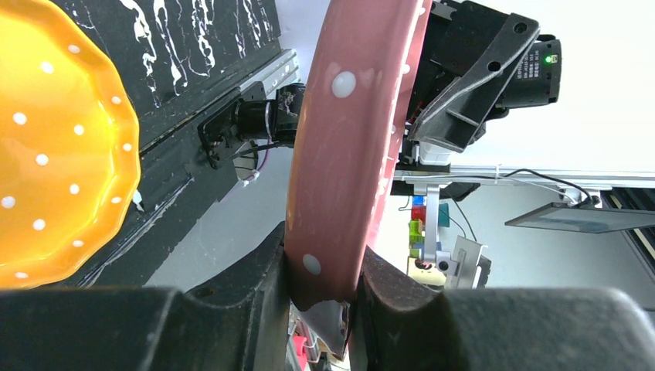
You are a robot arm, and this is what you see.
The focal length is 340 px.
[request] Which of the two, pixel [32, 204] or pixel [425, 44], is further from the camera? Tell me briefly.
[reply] Comparing pixel [425, 44] and pixel [32, 204], the more distant object is pixel [425, 44].
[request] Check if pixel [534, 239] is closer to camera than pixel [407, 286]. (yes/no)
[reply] No.
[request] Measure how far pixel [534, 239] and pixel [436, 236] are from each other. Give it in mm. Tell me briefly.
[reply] As the crow flies, pixel [534, 239] to pixel [436, 236] is 2721mm.
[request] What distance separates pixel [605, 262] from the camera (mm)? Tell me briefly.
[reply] Along the camera's viewing axis, pixel [605, 262] is 2825mm out.
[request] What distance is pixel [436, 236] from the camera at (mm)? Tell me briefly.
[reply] From the viewpoint of this photo, pixel [436, 236] is 842mm away.
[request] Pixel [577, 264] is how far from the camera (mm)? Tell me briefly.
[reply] The z-distance from the camera to pixel [577, 264] is 2858mm.
